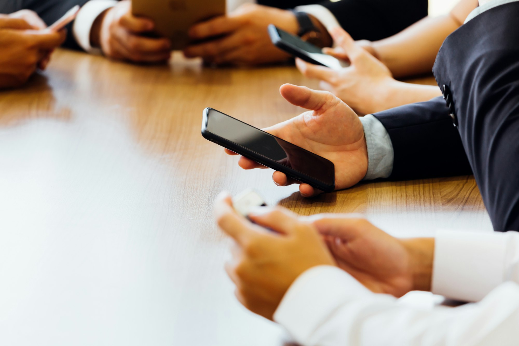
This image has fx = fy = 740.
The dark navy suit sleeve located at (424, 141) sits 80.4 cm from the camera.
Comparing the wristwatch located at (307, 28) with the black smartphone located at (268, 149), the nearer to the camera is the black smartphone.
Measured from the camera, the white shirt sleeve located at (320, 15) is 123.7 cm away.
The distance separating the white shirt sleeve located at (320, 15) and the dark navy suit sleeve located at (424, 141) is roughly 49.6 cm.
